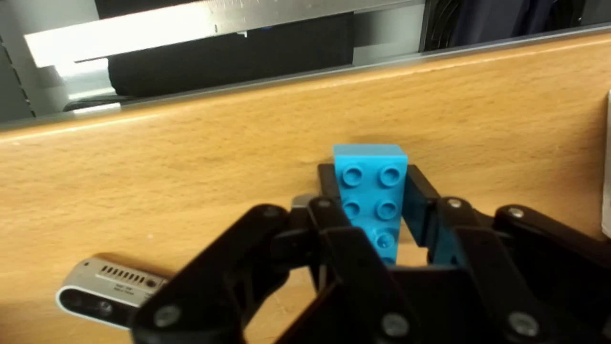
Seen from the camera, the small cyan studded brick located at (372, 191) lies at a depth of 16.1 cm.
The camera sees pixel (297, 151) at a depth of 18.9 cm.
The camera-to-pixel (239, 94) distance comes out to 18.3 cm.
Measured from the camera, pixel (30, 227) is 21.4 cm away.
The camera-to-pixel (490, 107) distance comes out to 17.7 cm.
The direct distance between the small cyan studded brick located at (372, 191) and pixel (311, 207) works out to 4.7 cm.
